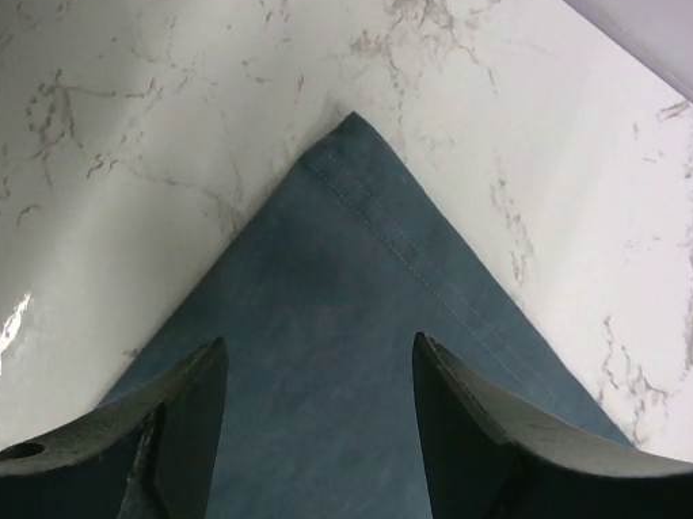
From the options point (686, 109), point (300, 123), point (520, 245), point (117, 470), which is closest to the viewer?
point (117, 470)

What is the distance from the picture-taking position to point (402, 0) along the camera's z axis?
6.99 inches

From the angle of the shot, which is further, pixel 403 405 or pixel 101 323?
pixel 403 405

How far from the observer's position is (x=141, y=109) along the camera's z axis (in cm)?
15.0

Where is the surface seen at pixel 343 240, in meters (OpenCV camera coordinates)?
(-0.001, -0.006, 0.174)

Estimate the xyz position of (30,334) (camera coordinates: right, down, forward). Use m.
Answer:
(-0.087, 0.021, 0.142)

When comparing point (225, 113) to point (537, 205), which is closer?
point (225, 113)

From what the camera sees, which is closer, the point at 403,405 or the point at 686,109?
the point at 403,405

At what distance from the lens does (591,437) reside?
0.082 metres

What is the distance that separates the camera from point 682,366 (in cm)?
23.7

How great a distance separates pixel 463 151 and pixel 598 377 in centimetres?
11.1

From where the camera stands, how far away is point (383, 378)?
18.2 centimetres

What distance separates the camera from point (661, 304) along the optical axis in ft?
0.754

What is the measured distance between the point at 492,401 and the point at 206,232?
0.098 m

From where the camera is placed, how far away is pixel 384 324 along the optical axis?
181 mm

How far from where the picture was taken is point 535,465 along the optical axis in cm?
6.5

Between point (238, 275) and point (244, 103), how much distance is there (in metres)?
0.052

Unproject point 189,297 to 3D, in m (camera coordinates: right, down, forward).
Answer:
(-0.047, 0.011, 0.157)

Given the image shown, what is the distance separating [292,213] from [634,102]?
14.8 centimetres

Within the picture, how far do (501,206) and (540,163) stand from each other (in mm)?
24

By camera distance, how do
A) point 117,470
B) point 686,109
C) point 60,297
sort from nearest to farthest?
point 117,470
point 60,297
point 686,109

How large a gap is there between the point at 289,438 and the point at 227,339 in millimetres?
40

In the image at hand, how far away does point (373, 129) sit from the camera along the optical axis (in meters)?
0.174
